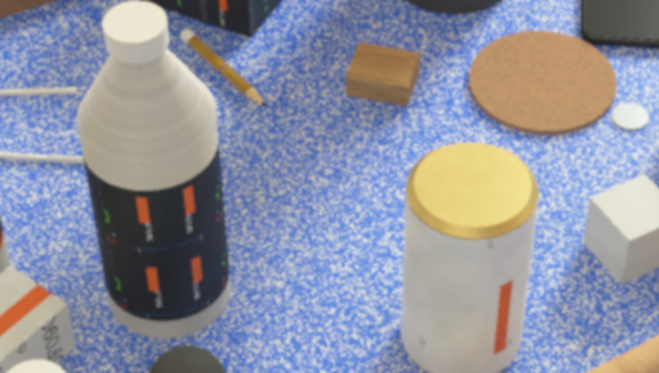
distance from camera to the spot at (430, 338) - 86 cm.
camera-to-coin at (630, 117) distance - 102 cm.
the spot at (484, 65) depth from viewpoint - 105 cm.
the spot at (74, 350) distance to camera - 90 cm.
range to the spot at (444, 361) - 87 cm.
